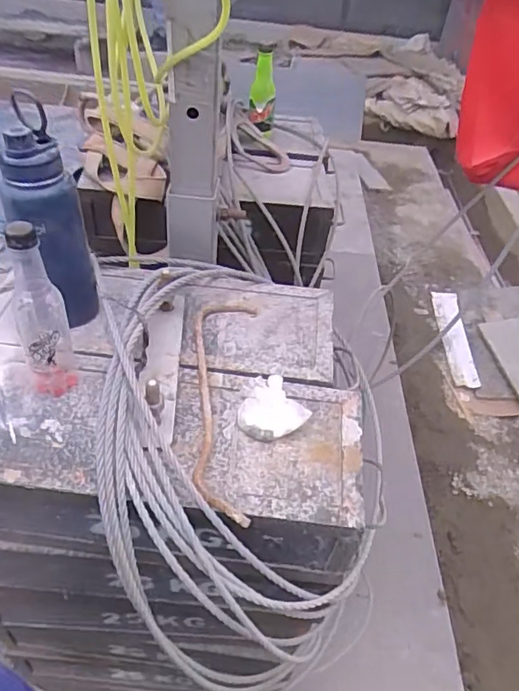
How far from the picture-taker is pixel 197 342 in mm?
760

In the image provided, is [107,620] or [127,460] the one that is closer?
[127,460]

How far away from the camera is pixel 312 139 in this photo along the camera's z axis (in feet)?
4.45

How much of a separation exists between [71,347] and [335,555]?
418 millimetres

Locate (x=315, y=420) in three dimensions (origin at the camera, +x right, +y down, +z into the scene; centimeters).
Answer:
(7.1, 9.7, 68.5)

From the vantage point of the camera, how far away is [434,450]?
1.82m

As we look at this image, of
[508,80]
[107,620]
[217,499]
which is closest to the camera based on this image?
[217,499]

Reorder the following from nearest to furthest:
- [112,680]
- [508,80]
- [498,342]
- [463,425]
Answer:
[508,80] → [112,680] → [463,425] → [498,342]

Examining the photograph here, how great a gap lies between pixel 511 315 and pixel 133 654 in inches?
79.52

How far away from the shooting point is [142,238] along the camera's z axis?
109.9 centimetres

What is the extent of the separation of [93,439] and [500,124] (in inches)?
32.96

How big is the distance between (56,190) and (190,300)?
252mm

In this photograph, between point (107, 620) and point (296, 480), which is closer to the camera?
point (296, 480)

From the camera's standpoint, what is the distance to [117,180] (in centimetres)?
106.8

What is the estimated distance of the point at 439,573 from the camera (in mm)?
1450

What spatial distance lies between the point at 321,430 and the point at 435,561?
102.5 centimetres

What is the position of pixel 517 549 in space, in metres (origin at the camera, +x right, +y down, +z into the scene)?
(0.785, 0.622, 1.592)

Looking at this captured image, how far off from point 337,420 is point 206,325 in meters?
0.24

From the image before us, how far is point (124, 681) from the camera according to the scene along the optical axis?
99.4 centimetres

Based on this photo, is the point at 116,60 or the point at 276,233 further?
the point at 276,233

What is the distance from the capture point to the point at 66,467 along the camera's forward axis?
0.60 metres

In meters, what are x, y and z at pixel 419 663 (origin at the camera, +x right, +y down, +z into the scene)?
(0.381, 0.758, 1.232)

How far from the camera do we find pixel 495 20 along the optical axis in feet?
2.66
